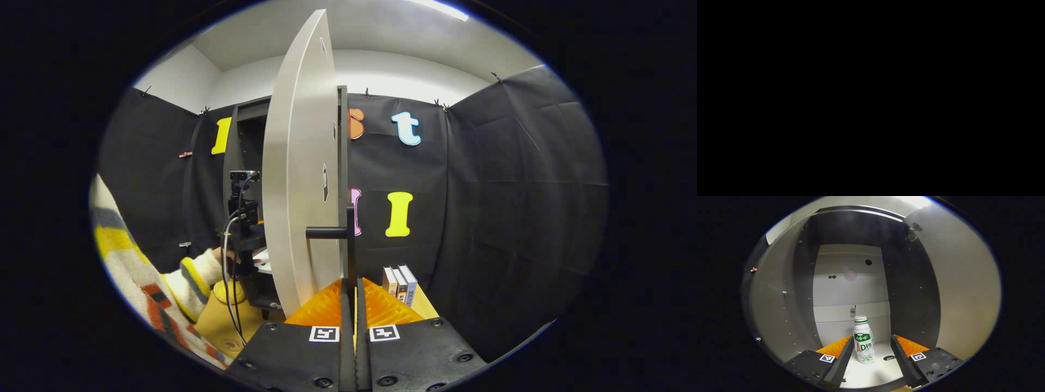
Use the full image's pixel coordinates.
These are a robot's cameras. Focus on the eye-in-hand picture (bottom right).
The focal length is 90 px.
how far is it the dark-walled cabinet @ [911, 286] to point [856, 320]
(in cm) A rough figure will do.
22 cm
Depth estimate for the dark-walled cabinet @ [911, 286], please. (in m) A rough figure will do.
0.27 m
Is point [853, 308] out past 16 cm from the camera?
Yep
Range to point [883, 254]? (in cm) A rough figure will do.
45 cm
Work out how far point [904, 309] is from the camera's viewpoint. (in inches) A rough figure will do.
13 in
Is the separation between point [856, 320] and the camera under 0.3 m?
Yep
